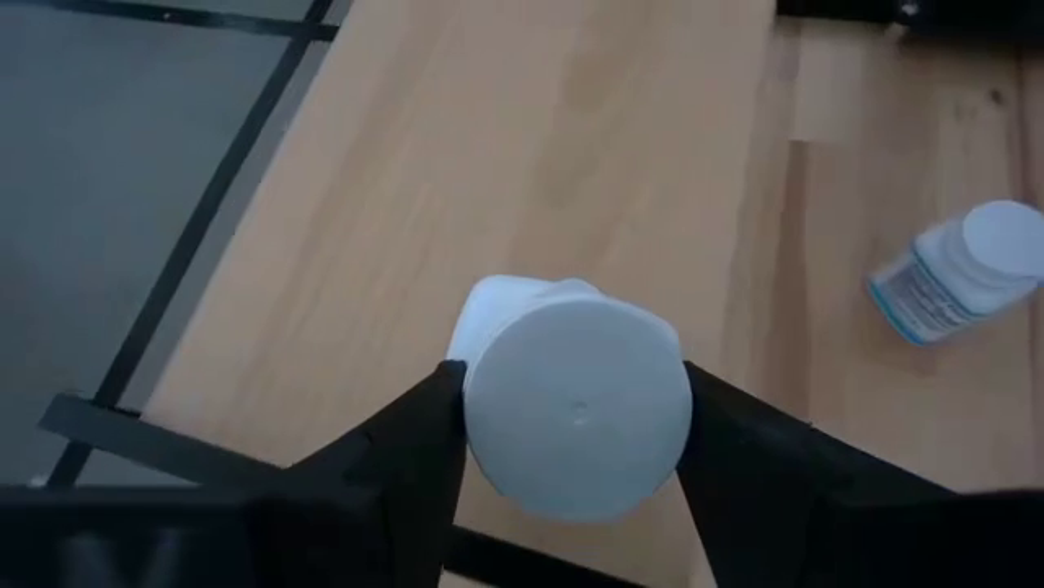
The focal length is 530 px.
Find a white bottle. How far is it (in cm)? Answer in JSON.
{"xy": [969, 268], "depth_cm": 24.5}
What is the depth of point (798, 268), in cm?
33.0
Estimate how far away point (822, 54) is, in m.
0.39
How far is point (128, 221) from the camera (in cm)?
153.9
